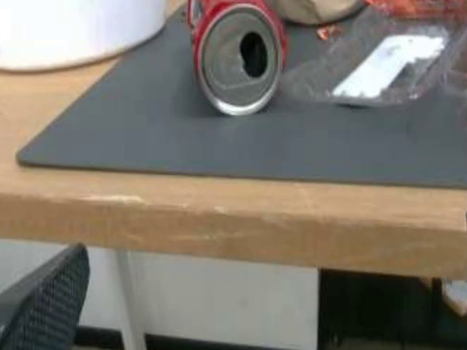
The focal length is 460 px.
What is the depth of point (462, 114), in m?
0.242
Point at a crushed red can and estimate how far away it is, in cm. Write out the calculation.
Location: (238, 36)
Edge pixels: (193, 45), (284, 31)
Size in pixels = sqrt((284 - 193)^2 + (45 - 31)^2) = 92 px
Real size ≈ 5.7 cm
Depth = focal length * real size / size in pixels = 460 * 5.7 / 92 = 28.5 cm
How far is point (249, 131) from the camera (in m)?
0.282
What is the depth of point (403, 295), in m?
1.232
